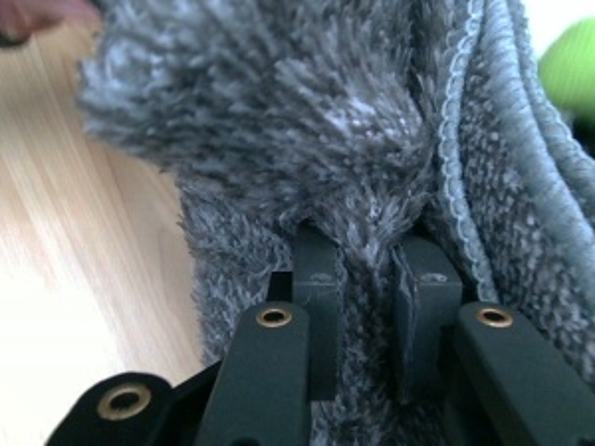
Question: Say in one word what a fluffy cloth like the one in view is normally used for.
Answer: Cleaning

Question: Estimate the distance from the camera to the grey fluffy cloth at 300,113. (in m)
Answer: 0.084

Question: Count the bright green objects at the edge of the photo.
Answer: There is one bright green object.

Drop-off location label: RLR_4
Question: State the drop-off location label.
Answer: RLR_4

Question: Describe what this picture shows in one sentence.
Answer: A dark gripper is pinching a fuzzy grey cloth with stitched edges above a light wooden surface, with part of a bright green object at the right.

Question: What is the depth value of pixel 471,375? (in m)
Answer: 0.064

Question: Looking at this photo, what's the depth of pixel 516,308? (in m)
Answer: 0.082

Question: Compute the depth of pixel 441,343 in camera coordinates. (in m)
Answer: 0.077

